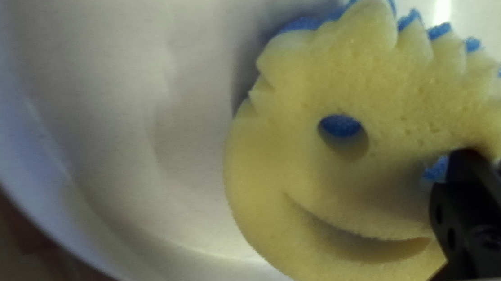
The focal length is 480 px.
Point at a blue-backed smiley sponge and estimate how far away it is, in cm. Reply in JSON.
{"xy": [396, 91], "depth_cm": 13.8}
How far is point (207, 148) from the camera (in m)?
0.19
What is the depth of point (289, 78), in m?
0.14
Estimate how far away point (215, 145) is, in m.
0.19
